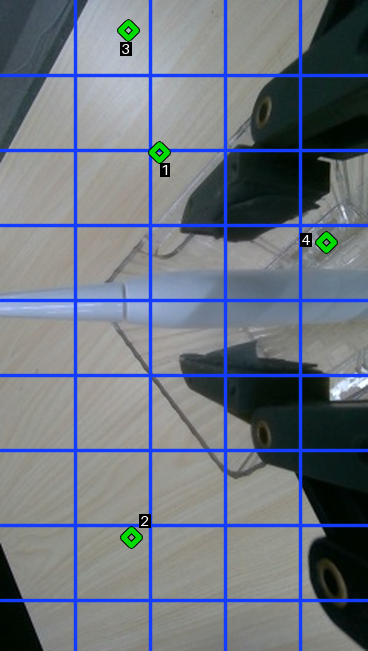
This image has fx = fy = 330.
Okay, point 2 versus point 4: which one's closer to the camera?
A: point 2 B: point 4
B
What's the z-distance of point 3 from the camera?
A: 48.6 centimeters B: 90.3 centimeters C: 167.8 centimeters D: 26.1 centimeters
D
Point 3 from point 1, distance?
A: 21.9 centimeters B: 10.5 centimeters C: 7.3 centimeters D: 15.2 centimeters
B
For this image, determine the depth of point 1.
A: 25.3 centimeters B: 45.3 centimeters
A
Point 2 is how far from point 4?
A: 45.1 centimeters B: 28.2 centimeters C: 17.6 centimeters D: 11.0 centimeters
B
